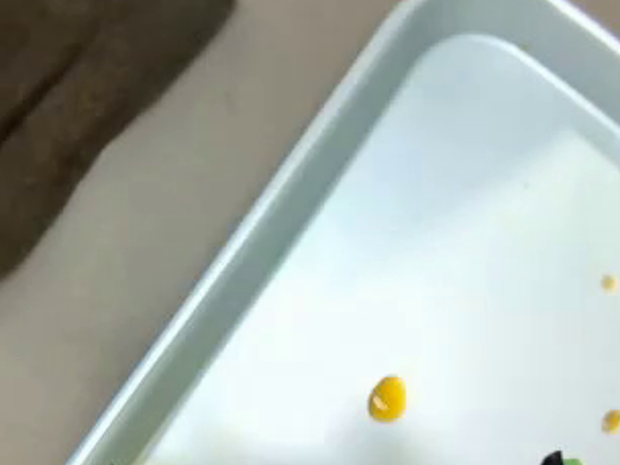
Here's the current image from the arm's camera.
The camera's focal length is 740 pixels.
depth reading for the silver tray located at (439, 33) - 0.27 m
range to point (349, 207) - 0.26 m
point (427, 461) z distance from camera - 0.24 m
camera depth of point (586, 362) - 0.26 m
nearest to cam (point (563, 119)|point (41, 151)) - point (41, 151)
